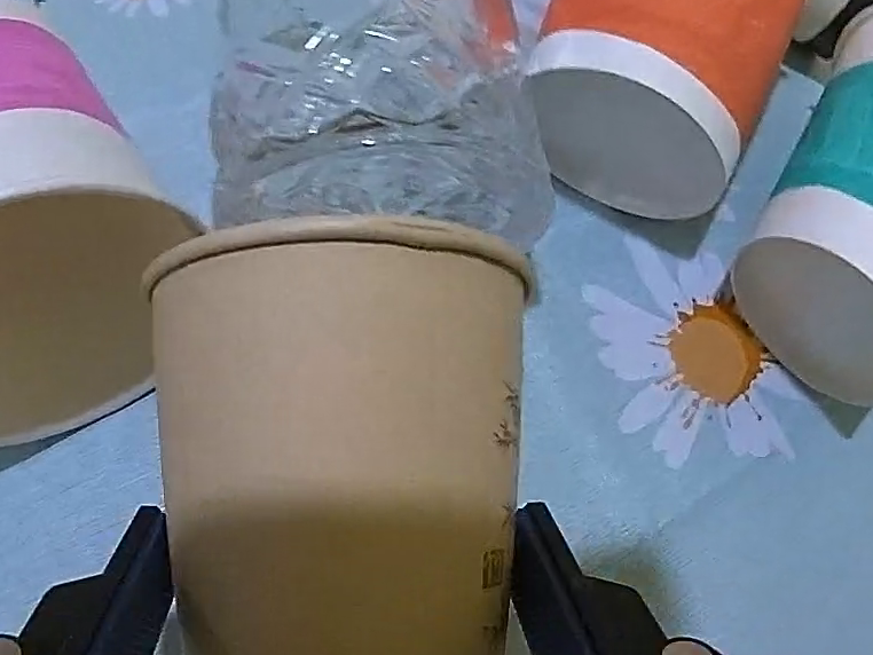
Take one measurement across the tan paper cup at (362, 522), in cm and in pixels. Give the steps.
Physical span ≈ 5.2 cm
Edge pixels: (168, 522), (511, 522)
Span in pixels = 511 − 168 = 343 px
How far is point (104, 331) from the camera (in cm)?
13.5
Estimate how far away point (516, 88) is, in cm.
12.1
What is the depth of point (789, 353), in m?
0.153
